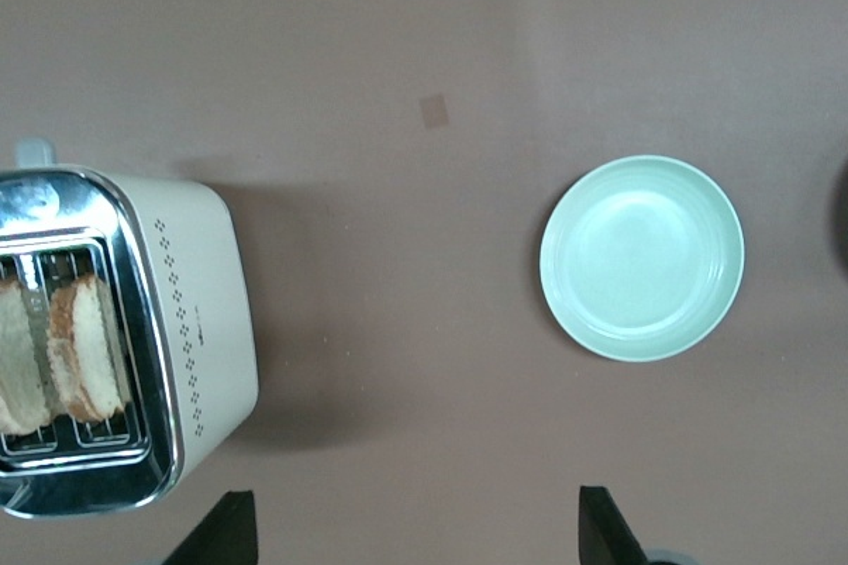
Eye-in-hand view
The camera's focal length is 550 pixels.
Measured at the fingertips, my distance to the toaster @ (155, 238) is 32.0 centimeters.
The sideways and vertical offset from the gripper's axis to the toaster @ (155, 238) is 20.4 centimeters to the left and 8.2 centimeters up.
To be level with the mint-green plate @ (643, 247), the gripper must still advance 38.6 centimeters.
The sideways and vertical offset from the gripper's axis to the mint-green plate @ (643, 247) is 19.6 centimeters to the right and 7.6 centimeters up.
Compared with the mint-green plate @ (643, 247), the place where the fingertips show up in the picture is lower.
